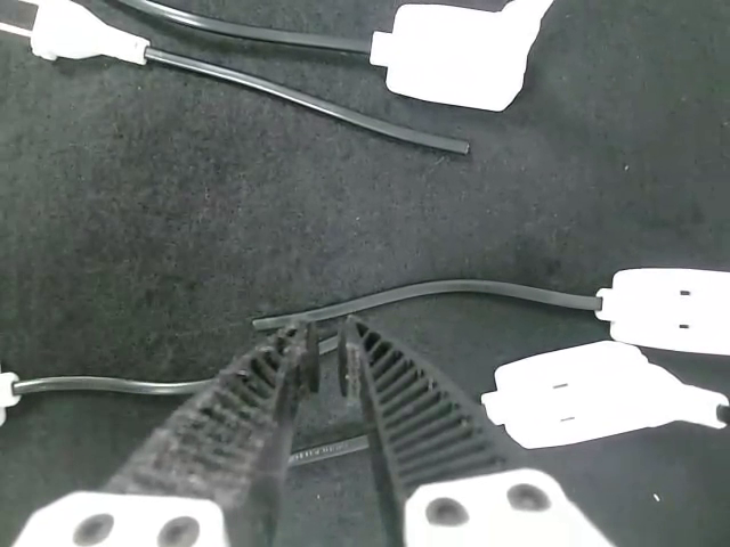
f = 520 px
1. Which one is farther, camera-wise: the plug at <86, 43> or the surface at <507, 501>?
the plug at <86, 43>
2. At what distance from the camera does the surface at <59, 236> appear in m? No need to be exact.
approximately 0.20 m
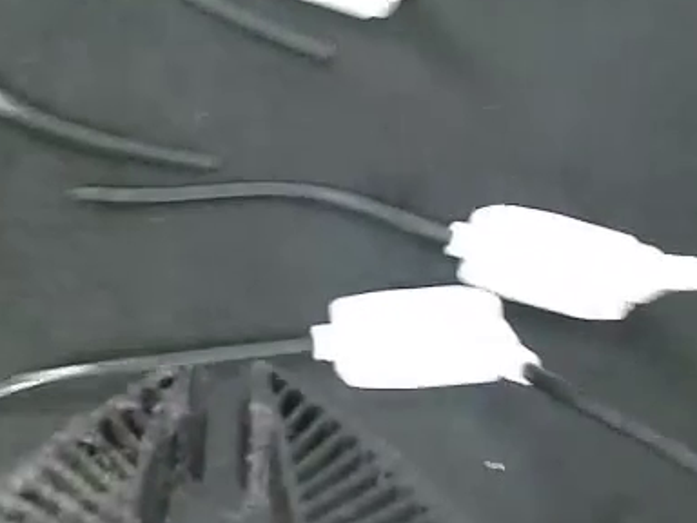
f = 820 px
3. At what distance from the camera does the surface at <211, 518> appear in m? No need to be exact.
approximately 0.27 m
